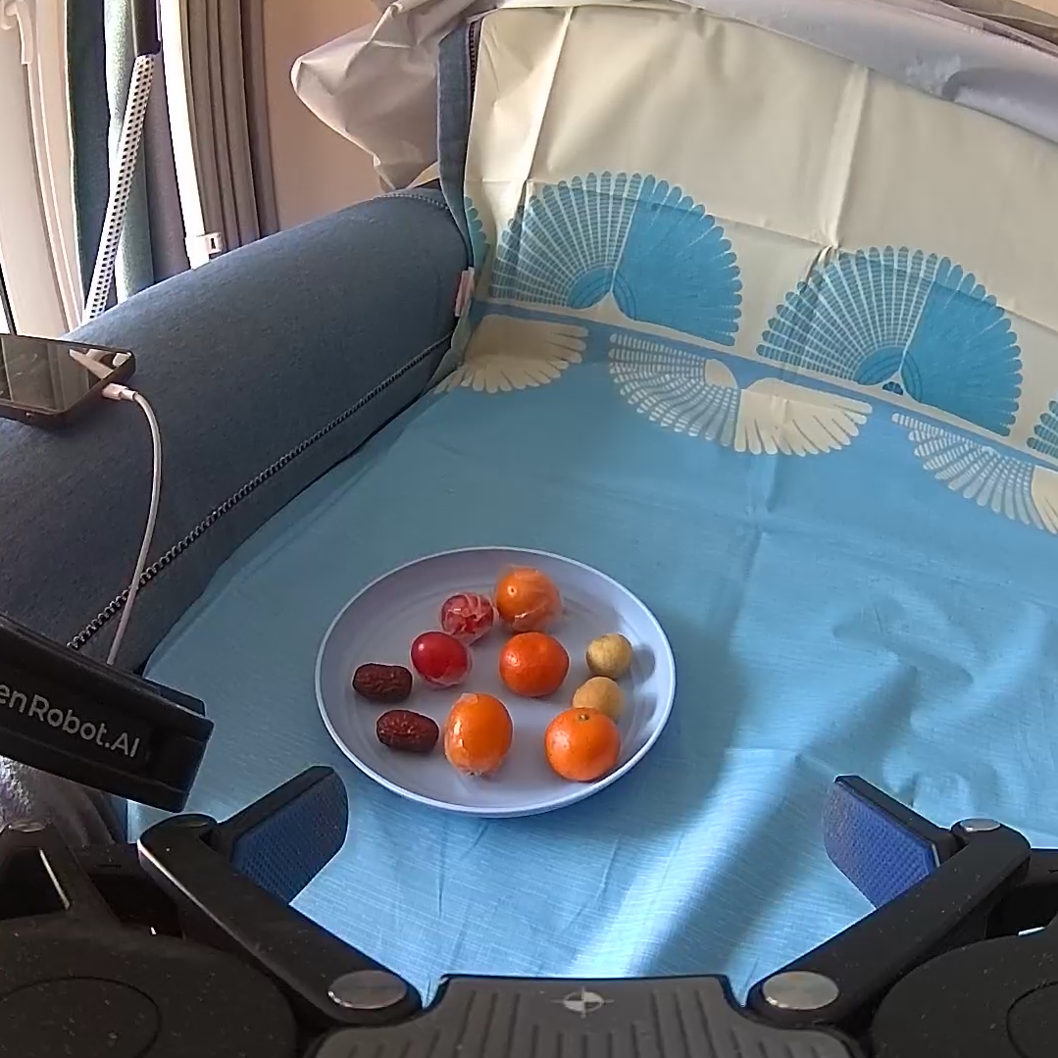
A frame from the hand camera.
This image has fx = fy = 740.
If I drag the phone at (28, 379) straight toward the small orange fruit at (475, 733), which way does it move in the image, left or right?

Right

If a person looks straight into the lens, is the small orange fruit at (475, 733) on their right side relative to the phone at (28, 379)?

No

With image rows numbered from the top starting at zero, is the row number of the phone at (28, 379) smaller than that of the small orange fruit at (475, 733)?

Yes

